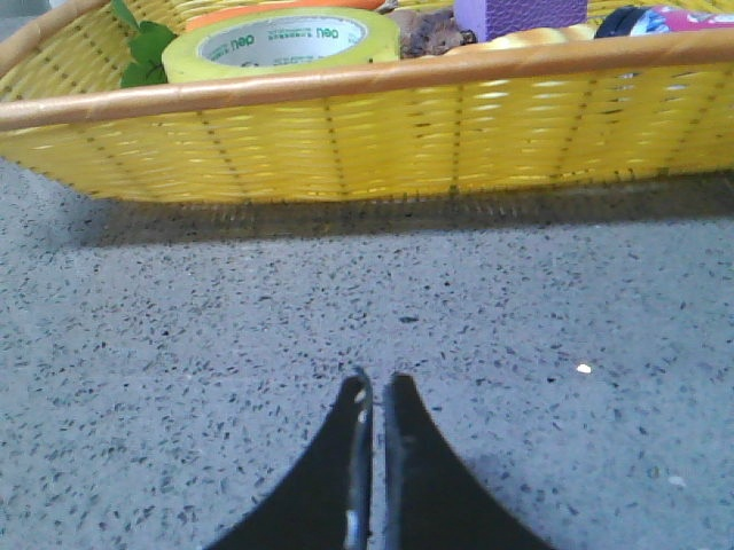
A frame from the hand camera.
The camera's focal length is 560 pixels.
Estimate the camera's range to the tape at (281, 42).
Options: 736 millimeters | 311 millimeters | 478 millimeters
311 millimeters

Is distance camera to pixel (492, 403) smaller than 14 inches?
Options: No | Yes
Yes

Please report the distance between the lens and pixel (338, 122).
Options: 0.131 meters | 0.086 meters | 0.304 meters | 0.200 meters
0.200 meters

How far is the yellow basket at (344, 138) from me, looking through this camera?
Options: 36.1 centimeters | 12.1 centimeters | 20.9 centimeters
20.9 centimeters

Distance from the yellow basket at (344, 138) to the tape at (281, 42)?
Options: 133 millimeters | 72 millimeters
133 millimeters

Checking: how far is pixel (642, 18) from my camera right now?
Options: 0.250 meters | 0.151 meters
0.250 meters

